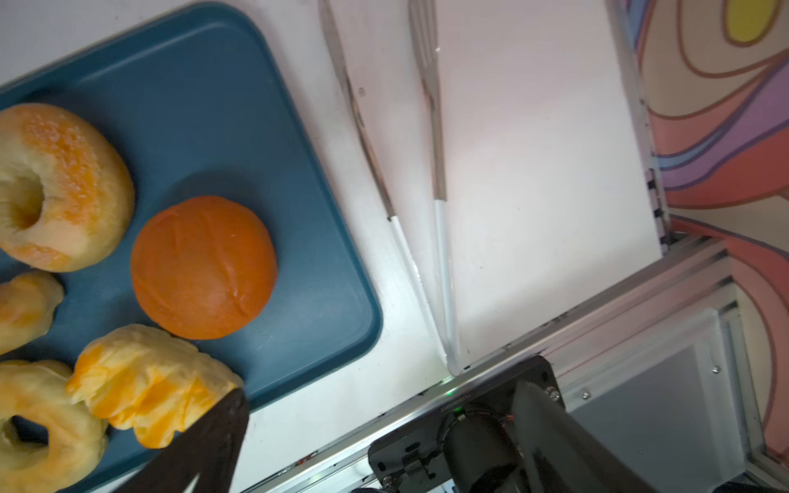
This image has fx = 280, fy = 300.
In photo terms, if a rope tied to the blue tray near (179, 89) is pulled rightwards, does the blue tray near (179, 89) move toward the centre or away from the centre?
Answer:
toward the centre
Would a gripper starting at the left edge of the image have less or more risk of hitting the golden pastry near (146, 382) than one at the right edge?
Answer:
more
